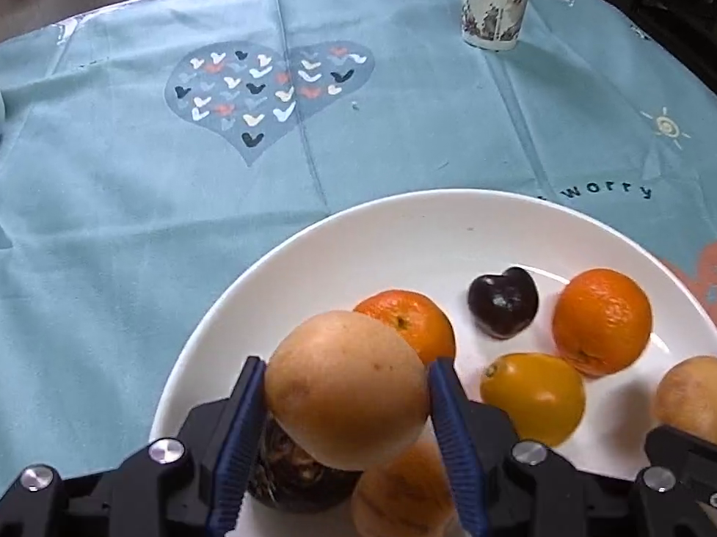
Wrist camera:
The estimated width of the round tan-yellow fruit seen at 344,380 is 0.042 m.
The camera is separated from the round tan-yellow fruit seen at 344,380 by 0.103 m.
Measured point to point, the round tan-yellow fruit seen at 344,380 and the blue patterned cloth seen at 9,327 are 0.207 m apart.
